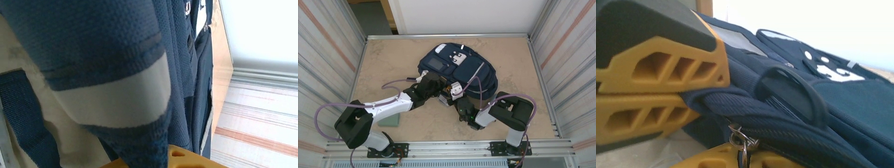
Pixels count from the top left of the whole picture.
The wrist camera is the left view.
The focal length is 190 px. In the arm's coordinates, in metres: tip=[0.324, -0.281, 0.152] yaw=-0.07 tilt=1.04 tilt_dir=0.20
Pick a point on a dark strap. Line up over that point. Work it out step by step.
Dark strap: at (25, 118)
Going straight down, the gripper lands at: (25, 104)
Gap right in the image ≈ -0.002 m
Gap up in the image ≈ -0.012 m
Image right, in the arm's axes = (cos(yaw), sin(yaw)) = (cos(-0.07), sin(-0.07)) = (0.998, -0.070)
Image up, in the arm's axes = (-sin(yaw), cos(yaw)) = (0.070, 0.998)
Move = gap right · image right + gap up · image up = -0.002 · (0.998, -0.070) + (-0.012) · (0.070, 0.998) = (-0.003, -0.012) m
Target = tip + move = (0.324, -0.281) + (-0.003, -0.012) = (0.321, -0.293) m
Length of the move = √((-0.003)² + (-0.012)²) = 0.012 m
Lined up to begin with (within 0.02 m)? 0.012 < 0.02, so yes
